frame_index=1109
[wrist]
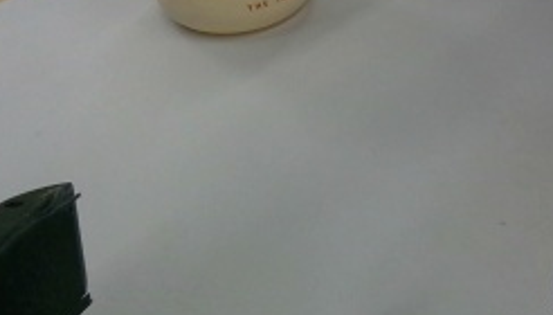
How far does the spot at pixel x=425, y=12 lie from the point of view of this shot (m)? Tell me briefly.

0.299 m from the camera.

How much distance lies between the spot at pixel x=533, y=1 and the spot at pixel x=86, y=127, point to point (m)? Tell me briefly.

Estimated: 0.272 m.

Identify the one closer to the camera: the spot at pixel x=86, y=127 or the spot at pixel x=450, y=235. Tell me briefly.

Going with the spot at pixel x=450, y=235.

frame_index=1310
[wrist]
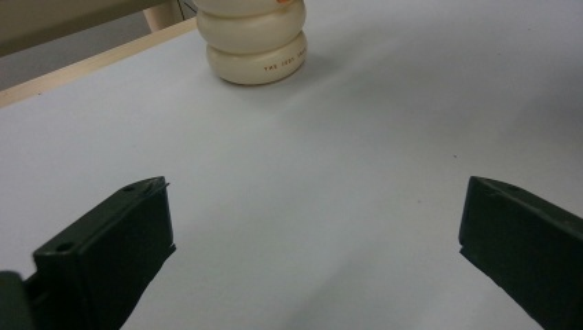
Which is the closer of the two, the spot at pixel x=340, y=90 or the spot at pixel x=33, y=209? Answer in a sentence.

The spot at pixel x=33, y=209 is the nearer one.

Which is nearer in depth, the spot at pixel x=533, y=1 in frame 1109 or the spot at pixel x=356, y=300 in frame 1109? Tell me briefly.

The spot at pixel x=356, y=300 in frame 1109.

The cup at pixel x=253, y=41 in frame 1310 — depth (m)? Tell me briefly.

Estimated at 0.256 m.

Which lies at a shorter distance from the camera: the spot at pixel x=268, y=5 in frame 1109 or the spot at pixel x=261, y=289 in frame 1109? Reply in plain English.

The spot at pixel x=261, y=289 in frame 1109, by the look of it.

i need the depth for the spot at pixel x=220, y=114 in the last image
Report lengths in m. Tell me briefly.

0.271 m.

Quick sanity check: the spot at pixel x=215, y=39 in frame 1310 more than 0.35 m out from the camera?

no

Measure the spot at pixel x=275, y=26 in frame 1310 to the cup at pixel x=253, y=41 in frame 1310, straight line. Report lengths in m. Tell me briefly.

Best guess: 0.023 m.

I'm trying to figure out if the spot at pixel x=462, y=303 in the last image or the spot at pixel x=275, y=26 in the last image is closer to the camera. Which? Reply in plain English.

The spot at pixel x=462, y=303 in the last image, by the look of it.

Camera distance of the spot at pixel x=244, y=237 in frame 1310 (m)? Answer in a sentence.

I'd say 0.187 m.

